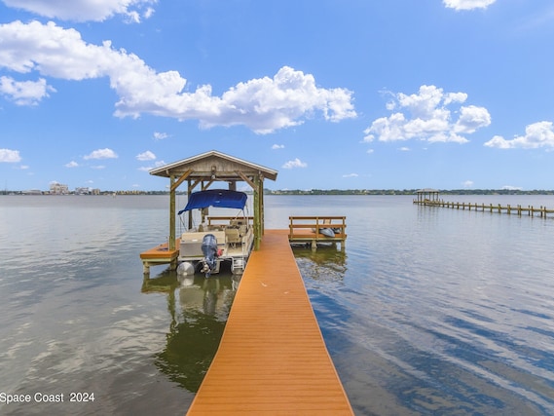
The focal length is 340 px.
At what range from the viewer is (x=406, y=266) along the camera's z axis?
17.6 meters

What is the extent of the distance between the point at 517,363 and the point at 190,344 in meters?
7.55

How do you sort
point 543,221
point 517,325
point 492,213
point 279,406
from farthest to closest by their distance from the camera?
point 492,213 → point 543,221 → point 517,325 → point 279,406

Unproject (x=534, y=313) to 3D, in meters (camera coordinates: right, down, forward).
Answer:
(8.05, 3.31, 10.79)

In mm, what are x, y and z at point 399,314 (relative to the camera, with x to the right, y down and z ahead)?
(3794, 3298, 10601)

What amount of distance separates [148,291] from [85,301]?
2150 millimetres

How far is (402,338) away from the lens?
885 cm

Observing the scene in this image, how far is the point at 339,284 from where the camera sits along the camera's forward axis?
14086mm

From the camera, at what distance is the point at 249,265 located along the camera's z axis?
45.5 feet

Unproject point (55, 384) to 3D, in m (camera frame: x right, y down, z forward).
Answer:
(-4.38, 3.50, 6.70)

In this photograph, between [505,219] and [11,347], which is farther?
[505,219]

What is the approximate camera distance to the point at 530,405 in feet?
20.4

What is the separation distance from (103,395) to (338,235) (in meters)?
18.2

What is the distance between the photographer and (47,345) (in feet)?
27.6

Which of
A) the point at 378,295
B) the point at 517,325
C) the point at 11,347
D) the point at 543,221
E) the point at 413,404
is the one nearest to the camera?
the point at 413,404

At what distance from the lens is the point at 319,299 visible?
12.1 m

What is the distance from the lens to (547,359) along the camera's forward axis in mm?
7854

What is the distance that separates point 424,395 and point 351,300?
5.55 metres

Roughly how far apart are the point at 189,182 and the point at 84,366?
1277 centimetres

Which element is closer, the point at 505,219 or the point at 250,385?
the point at 250,385

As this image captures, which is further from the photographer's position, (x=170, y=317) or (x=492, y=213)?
(x=492, y=213)

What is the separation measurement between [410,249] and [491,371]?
16.0 meters

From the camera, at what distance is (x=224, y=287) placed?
13478 millimetres
